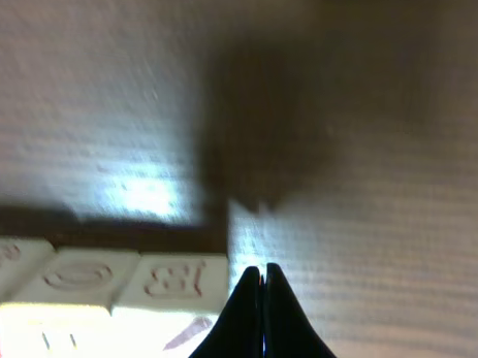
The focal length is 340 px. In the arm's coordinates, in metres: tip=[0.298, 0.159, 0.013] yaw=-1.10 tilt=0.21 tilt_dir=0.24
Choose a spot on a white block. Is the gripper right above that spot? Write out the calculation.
White block: at (170, 302)
Spot straight below the gripper: (252, 253)
Gap right in the picture ≈ -0.024 m
Gap up in the picture ≈ -0.005 m
Picture right, in the arm's axes = (cos(yaw), sin(yaw)) = (cos(-1.10), sin(-1.10)) = (0.454, -0.891)
Picture up, in the arm's axes = (-sin(yaw), cos(yaw)) = (0.891, 0.454)
Move = gap right · picture right + gap up · picture up = -0.024 · (0.454, -0.891) + (-0.005) · (0.891, 0.454) = (-0.015, 0.019) m
Target = tip + move = (0.298, 0.159) + (-0.015, 0.019) = (0.283, 0.178) m
Length of the move = √((-0.015)² + 0.019²) = 0.024 m
Lined up (within 0.02 m)? 0.024 ≥ 0.02, so no
